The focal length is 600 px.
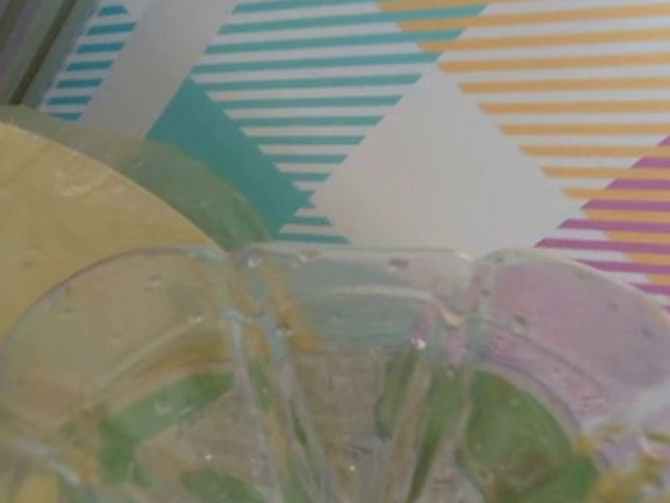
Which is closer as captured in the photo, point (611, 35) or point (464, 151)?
point (611, 35)

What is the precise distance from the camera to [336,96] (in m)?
0.275

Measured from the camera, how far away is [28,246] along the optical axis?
0.915ft

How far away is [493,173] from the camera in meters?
0.261

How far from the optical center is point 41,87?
1.055 ft

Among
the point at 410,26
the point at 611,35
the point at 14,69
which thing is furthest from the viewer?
the point at 14,69

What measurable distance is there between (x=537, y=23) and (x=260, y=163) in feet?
0.459

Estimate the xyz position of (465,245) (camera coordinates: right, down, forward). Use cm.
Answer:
(5.9, -0.3, 27.3)

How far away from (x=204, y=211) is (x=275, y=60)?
0.268ft

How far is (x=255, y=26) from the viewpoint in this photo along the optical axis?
27.9 centimetres

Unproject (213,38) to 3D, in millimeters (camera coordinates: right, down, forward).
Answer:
(-59, -103, 288)

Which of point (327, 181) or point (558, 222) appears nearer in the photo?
point (558, 222)

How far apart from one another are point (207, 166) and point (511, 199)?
0.152m

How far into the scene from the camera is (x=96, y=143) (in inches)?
12.36

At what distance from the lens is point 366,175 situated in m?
0.281

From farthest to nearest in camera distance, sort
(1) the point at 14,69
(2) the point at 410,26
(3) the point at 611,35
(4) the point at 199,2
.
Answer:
1. (1) the point at 14,69
2. (4) the point at 199,2
3. (2) the point at 410,26
4. (3) the point at 611,35

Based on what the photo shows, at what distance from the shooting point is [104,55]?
310 mm

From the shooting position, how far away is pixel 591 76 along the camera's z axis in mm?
237

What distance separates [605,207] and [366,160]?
0.344 ft

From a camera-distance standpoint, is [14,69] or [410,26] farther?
[14,69]

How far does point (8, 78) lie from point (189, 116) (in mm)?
100

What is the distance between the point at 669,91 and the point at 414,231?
0.383 ft

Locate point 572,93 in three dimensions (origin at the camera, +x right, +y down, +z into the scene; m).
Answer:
(0.096, -0.064, 0.242)
